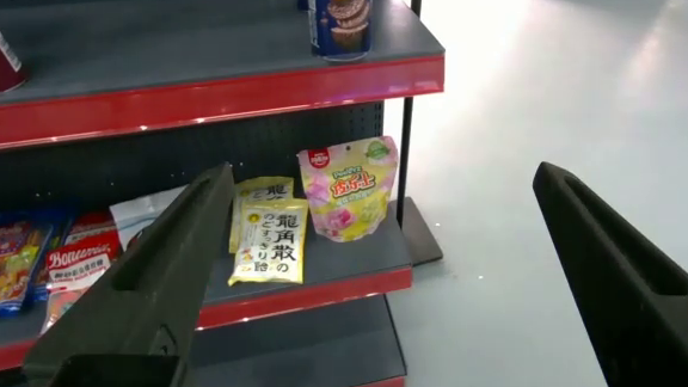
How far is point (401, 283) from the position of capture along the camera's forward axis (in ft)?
2.431

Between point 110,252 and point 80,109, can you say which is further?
point 110,252

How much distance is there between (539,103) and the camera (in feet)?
6.531

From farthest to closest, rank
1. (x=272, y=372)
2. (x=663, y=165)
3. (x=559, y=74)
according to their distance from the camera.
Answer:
(x=559, y=74) > (x=663, y=165) > (x=272, y=372)

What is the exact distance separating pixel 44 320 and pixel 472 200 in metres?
1.368

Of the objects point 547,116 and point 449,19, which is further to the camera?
point 449,19

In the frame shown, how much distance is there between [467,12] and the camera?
8.756ft

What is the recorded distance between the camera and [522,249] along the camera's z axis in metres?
1.402

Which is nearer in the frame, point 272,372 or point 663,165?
point 272,372

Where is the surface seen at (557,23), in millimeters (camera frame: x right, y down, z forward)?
(1430, -1138, 2573)

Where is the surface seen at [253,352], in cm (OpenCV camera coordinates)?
(-23.4, 42.1, 103.8)

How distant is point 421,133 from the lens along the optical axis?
1.827 m

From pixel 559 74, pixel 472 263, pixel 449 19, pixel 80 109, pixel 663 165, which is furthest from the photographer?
pixel 449 19

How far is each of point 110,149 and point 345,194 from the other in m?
0.479

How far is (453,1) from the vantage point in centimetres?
278.5

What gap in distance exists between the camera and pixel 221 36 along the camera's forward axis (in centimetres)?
47.4

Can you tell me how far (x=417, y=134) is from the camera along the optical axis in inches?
71.54

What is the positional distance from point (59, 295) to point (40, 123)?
43.2 cm

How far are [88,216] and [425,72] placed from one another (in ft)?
2.514

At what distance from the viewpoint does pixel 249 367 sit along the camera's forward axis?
101.6 centimetres

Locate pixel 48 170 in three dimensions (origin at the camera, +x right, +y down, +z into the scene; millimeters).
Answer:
(-582, -46, 786)

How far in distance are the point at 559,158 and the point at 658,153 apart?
489 millimetres

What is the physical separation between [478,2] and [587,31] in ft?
2.436
